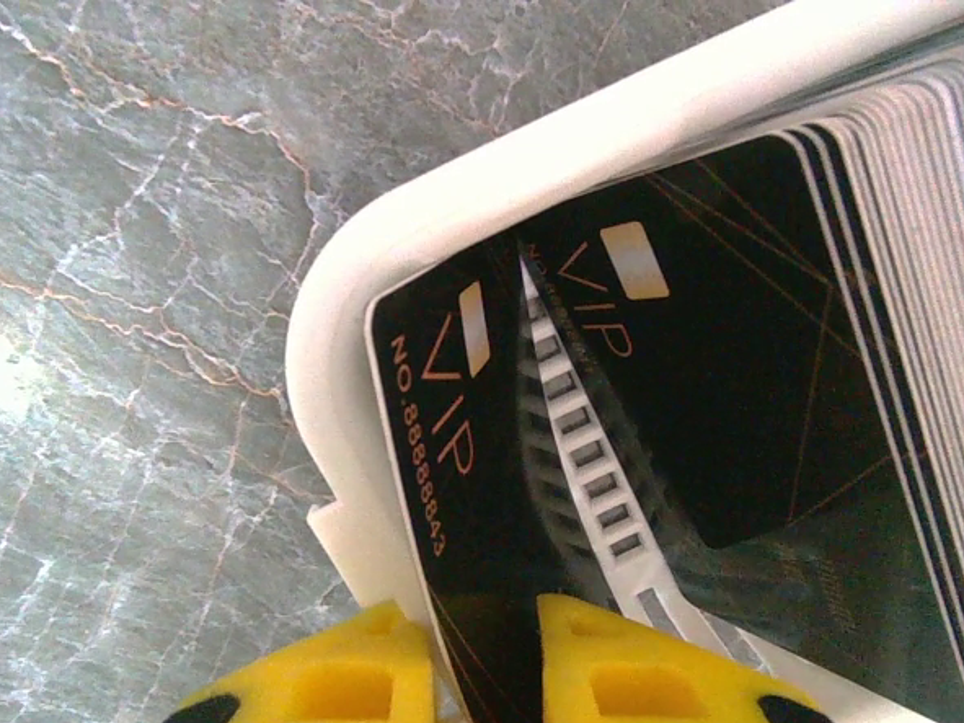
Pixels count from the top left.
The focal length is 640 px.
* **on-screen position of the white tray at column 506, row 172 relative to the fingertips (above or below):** above
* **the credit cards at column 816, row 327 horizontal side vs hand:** right
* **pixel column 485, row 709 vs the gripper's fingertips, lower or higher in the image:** lower
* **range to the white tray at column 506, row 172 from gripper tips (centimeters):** 6.3
